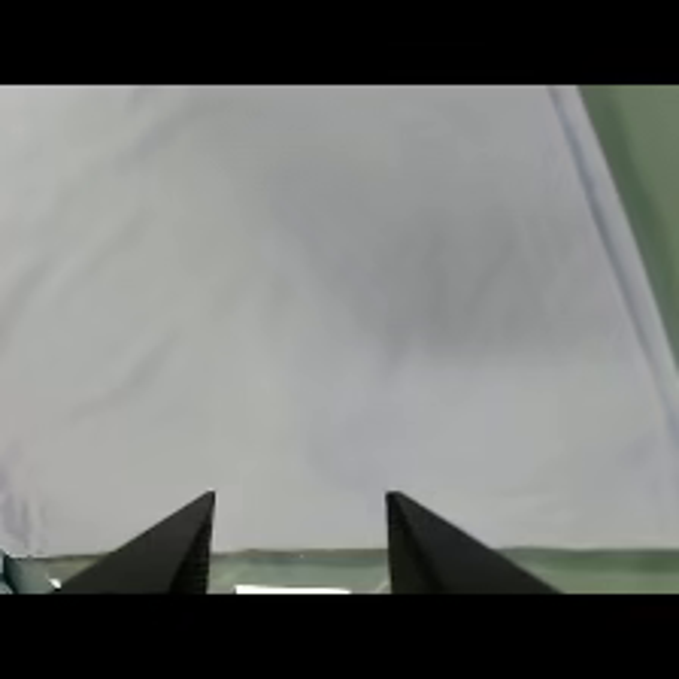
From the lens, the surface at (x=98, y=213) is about 0.30 metres away.
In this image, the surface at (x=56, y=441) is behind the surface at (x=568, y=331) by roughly 0.19 metres.
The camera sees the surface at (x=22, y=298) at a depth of 0.36 metres.
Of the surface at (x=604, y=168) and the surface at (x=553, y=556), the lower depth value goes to the surface at (x=604, y=168).
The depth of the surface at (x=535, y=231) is 0.20 metres.
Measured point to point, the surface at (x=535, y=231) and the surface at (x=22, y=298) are 0.27 metres apart.
